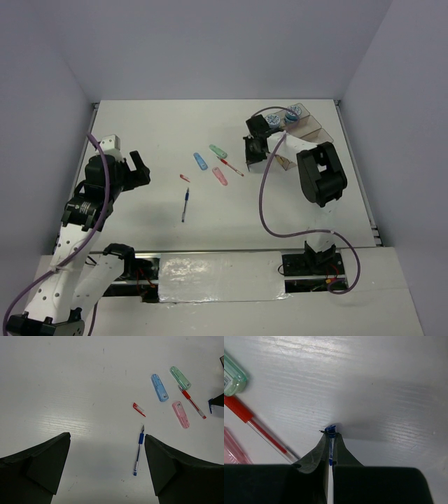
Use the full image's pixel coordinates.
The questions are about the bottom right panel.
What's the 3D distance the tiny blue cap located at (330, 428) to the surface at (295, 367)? 6.2 cm
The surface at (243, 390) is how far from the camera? 15.0 cm
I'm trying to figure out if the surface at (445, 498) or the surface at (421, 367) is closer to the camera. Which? the surface at (421, 367)
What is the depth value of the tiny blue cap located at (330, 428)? 14.7 cm
